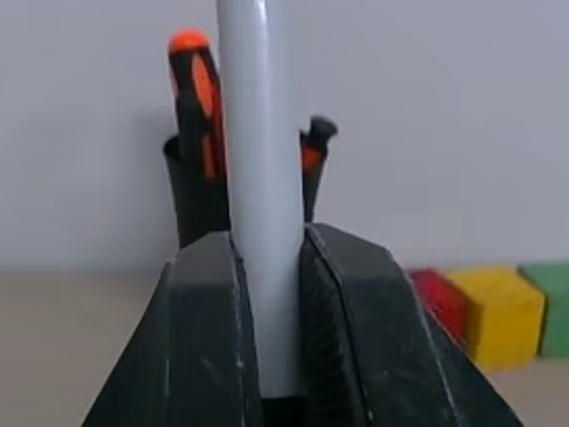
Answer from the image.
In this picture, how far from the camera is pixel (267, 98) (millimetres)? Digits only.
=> 94
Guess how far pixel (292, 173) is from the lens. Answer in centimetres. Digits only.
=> 9
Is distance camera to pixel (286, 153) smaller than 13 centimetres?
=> Yes.
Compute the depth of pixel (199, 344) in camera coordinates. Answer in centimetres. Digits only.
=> 7
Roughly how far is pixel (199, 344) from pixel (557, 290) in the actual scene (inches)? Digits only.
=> 16
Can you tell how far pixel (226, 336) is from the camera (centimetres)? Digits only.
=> 7
